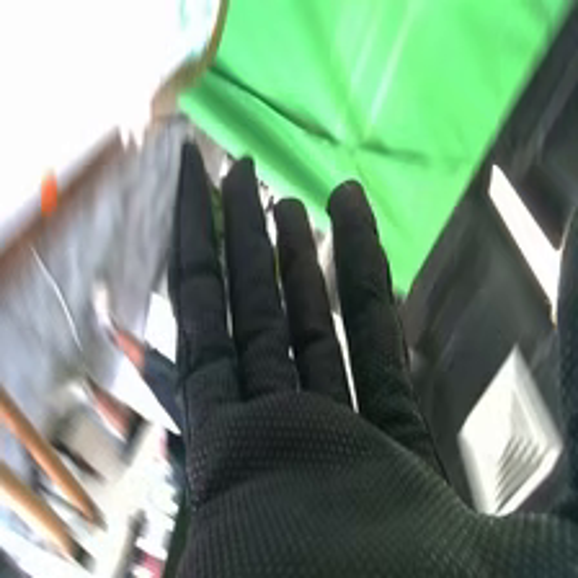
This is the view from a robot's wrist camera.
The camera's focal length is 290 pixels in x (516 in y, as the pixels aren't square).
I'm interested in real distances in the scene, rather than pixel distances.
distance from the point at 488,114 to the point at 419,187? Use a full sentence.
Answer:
A straight line from the point at 488,114 to the point at 419,187 would be 1.0 feet long.
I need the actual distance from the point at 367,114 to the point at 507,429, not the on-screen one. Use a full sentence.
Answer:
The distance separating the point at 367,114 and the point at 507,429 is roughly 5.0 feet.
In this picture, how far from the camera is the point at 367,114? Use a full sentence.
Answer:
From where the picture was taken, the point at 367,114 is about 4.0 feet away.
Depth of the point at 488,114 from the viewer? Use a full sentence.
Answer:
Looking through the camera, the point at 488,114 is about 4.1 feet away.
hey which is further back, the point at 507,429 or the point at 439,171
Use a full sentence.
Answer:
Of the two, the point at 507,429 and the point at 439,171, the farther is the point at 507,429.
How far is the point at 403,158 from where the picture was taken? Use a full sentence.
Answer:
The point at 403,158 has a depth from the camera of 4.3 feet.
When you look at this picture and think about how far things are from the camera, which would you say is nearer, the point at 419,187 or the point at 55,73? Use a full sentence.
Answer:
Weighing the point at 419,187 against the point at 55,73 for camera distance, the nearer is the point at 55,73.
